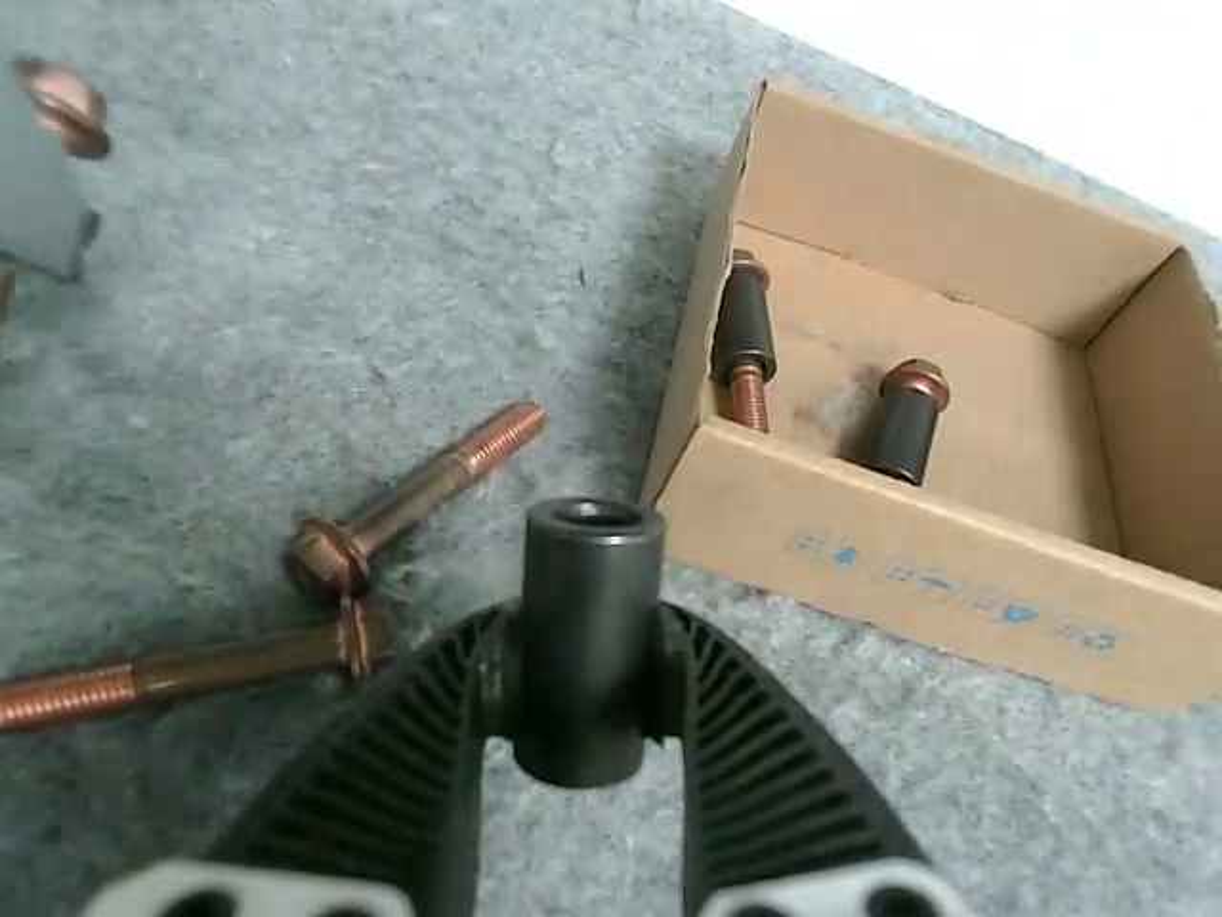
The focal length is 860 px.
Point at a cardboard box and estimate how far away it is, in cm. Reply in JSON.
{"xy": [1054, 553], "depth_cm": 18.4}
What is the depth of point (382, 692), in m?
0.101
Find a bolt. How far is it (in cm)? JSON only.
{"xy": [329, 554], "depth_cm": 17.7}
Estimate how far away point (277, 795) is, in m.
0.083
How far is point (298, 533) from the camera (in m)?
0.191
